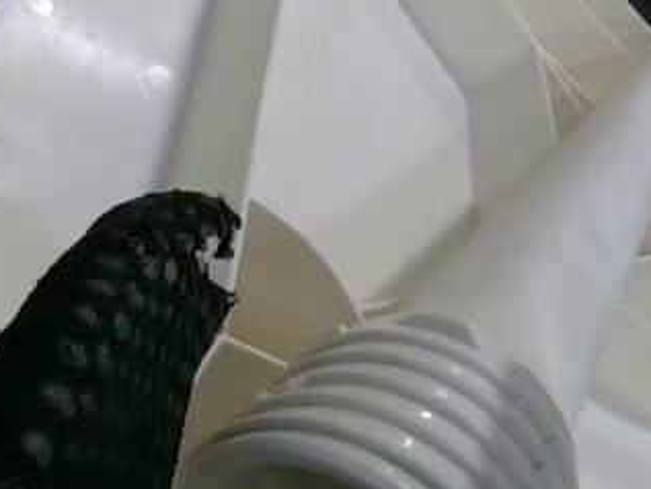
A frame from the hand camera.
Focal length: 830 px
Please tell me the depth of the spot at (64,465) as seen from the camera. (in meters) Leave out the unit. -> 0.067
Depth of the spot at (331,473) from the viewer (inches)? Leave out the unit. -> 3.3
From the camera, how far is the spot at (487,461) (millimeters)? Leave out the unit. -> 86
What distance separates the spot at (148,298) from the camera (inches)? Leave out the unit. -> 3.2
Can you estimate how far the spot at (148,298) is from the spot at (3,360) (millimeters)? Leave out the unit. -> 16
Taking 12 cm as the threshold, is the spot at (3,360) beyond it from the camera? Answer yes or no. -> No.
